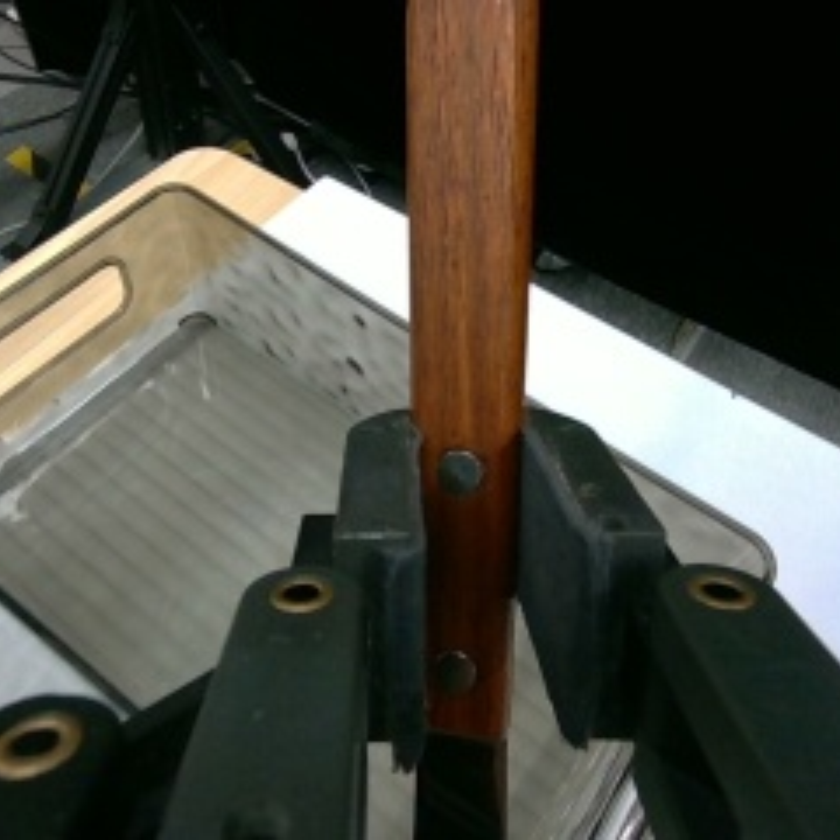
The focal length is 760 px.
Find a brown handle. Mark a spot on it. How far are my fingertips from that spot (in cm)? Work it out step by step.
Where the fingertips would meet: at (466, 470), depth ≈ 11.4 cm
Brown handle: at (470, 36), depth ≈ 8.1 cm
Forward = object depth - fingertip depth = 8.1 - 11.4 = -3.3 cm
Right of the fingertips ≈ -0.2 cm
Down from the fingertips ≈ -4.8 cm
Distance = √(forward² + right² + down²) = √((-3.3)² + (-0.2)² + (-4.8)²) = 5.8 cm
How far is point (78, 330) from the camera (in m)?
0.31
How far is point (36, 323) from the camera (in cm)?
29.7
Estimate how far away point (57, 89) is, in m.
1.54
